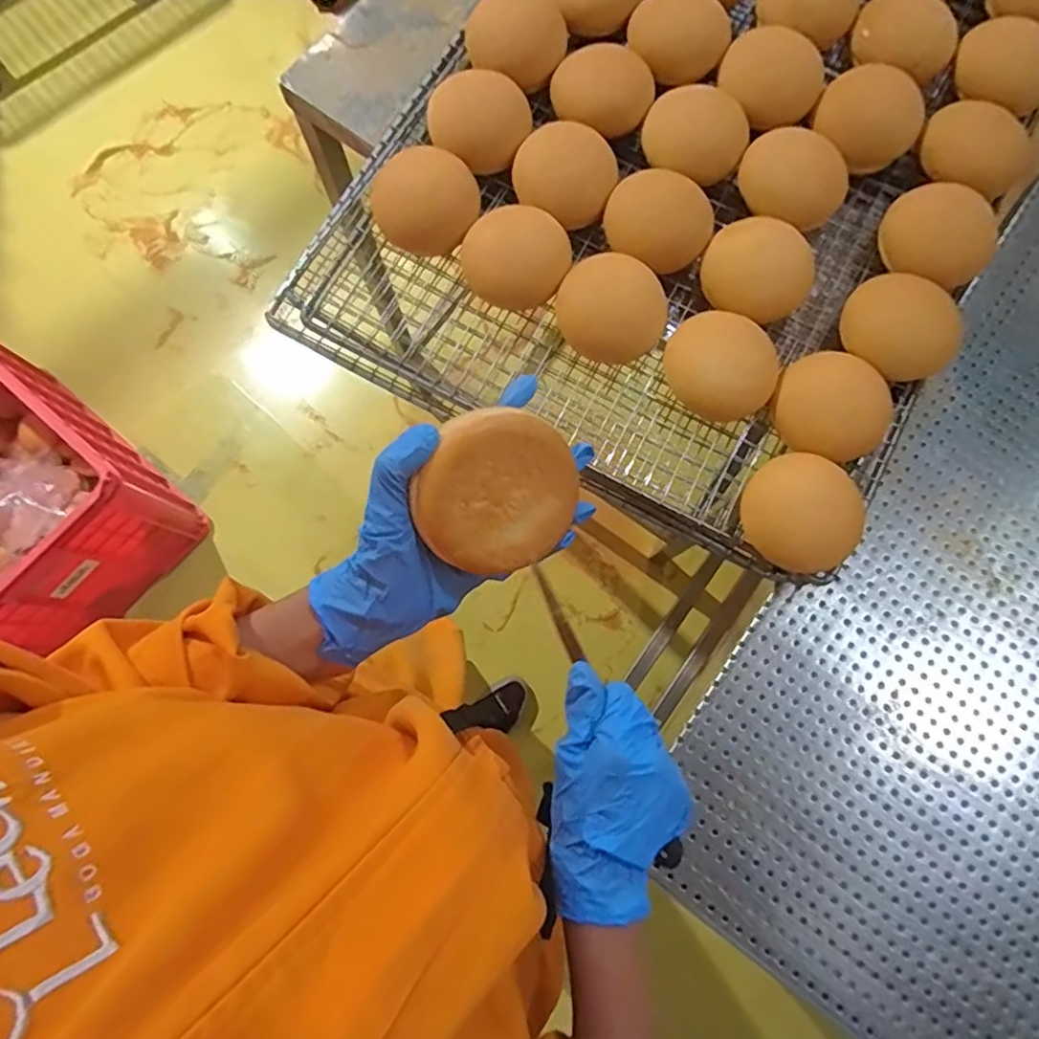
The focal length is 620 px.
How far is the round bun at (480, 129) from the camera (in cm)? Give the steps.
Edges: (477, 69), (478, 176)
Actual size: about 10.4 cm
Apparent size = sqrt((478 - 477)^2 + (176 - 69)^2) = 107 px
Distance from the camera = focal length * actual size / apparent size = 620 * 10.4 / 107 = 60.3 cm
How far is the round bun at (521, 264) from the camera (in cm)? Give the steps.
Edges: (457, 258), (571, 258)
Actual size: about 10.5 cm
Apparent size = 571 - 457 = 114 px
Distance from the camera = focal length * actual size / apparent size = 620 * 10.5 / 114 = 57.1 cm
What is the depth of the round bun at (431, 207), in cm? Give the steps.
Edges: (425, 145), (425, 256)
Actual size: about 10.5 cm
Apparent size = 256 - 145 = 111 px
Distance from the camera = focal length * actual size / apparent size = 620 * 10.5 / 111 = 58.6 cm
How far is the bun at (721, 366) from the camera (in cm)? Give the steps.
Edges: (662, 366), (780, 367)
Actual size: about 10.6 cm
Apparent size = sqrt((780 - 662)^2 + (367 - 366)^2) = 118 px
Distance from the camera = focal length * actual size / apparent size = 620 * 10.6 / 118 = 55.7 cm
